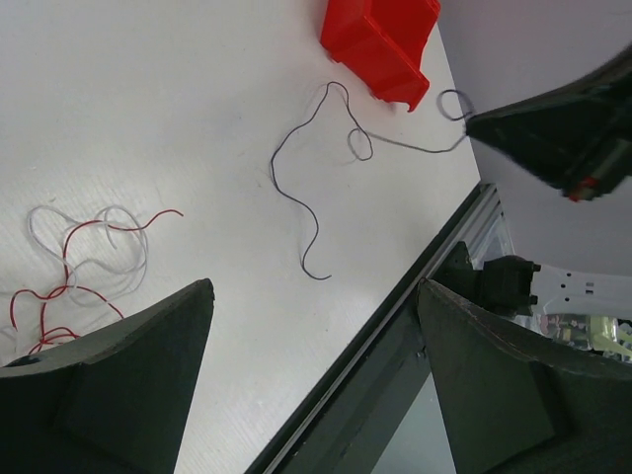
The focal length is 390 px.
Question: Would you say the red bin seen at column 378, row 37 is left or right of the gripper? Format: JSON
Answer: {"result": "right"}

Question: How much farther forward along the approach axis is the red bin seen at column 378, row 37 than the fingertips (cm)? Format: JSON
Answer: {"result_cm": 36.8}

